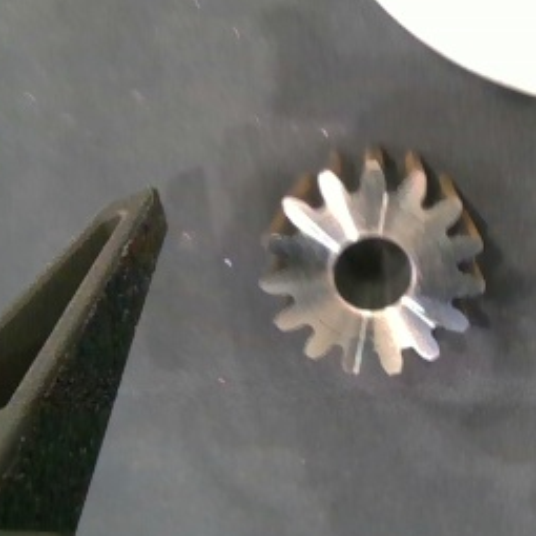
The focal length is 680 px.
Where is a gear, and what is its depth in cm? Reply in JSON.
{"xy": [375, 251], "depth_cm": 13.2}
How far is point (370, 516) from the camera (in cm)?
17.4
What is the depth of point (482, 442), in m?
0.168
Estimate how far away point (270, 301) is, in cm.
15.6
